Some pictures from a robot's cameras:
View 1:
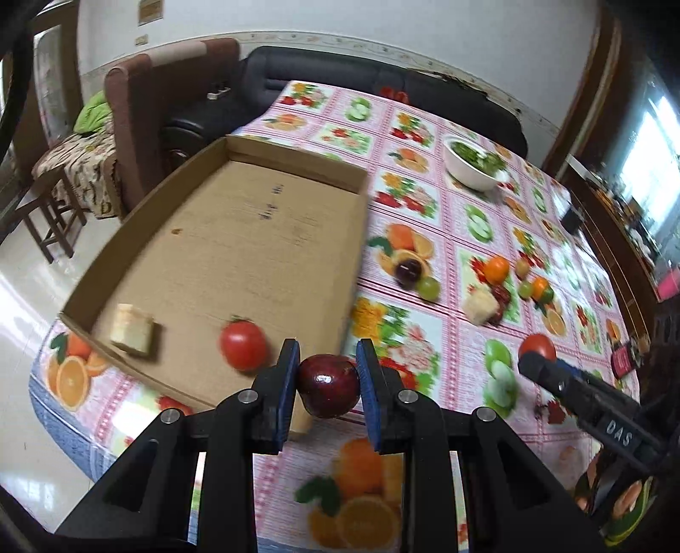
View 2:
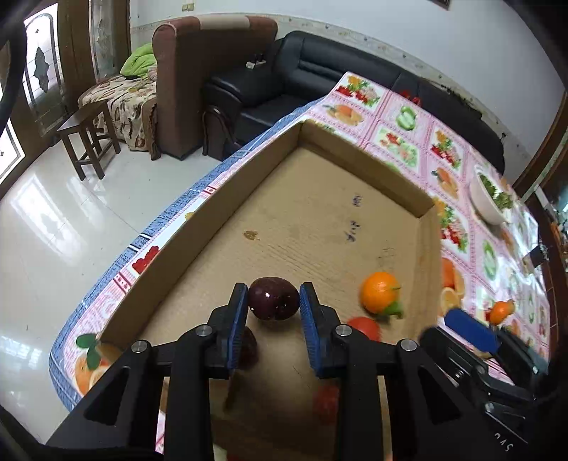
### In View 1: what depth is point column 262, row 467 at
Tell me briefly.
Maybe 0.135 m.

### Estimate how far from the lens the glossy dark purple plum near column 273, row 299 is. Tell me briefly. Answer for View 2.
It's about 0.117 m away.

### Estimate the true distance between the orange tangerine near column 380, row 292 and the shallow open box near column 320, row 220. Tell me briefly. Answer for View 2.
Somewhere around 0.091 m.

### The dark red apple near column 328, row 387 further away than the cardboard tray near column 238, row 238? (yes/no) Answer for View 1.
No.

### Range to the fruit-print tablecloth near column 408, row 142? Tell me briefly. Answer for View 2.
Approximately 0.363 m.

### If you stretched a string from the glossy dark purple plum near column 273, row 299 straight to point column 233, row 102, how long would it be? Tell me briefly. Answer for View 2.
Roughly 1.199 m.

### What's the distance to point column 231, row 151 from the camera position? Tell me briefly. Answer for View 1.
It's about 0.320 m away.

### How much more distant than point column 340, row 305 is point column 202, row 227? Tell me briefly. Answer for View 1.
Approximately 0.050 m.

